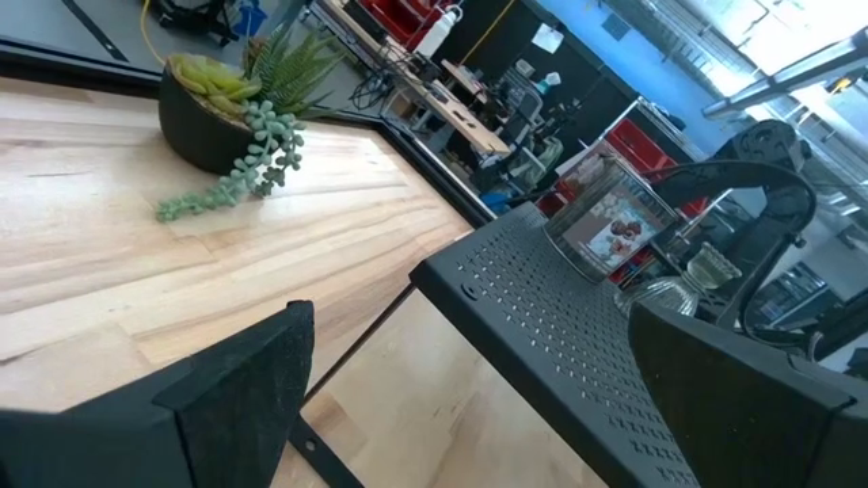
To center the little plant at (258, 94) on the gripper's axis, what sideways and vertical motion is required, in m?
Left: 0.155 m and up: 0.052 m.
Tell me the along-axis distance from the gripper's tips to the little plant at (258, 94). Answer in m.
About 0.274 m.
